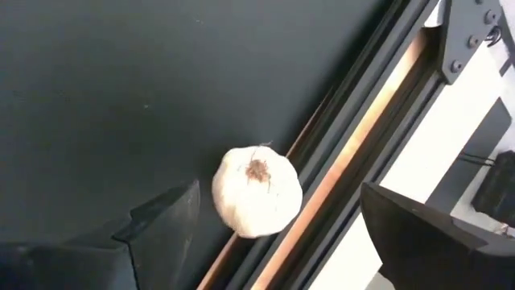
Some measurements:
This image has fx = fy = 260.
pre-approach TCP alignment for the garlic bulb at column 257, row 191 ... 11 mm to the left; 8 mm down
the garlic bulb at column 257, row 191 distance along gripper axis ... 13 mm
